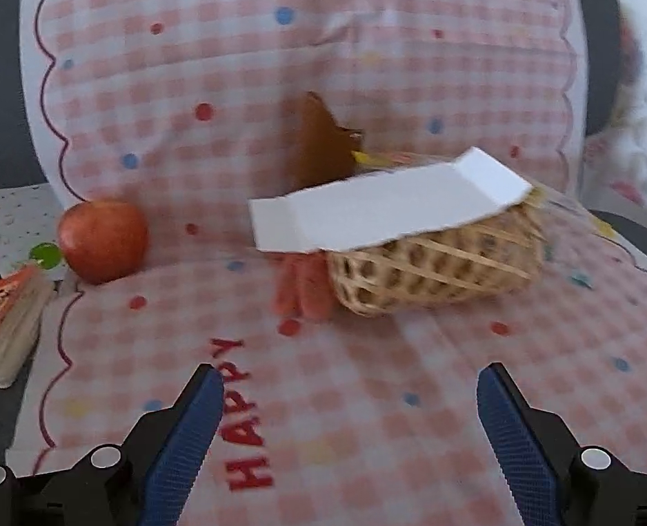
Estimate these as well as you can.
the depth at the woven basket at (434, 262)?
25 cm
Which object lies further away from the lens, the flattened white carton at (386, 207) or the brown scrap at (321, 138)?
the brown scrap
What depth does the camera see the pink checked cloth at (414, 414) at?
22 cm
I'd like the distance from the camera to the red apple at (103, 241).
31 cm
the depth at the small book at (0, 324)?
24 cm
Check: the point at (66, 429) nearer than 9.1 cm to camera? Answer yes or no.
no
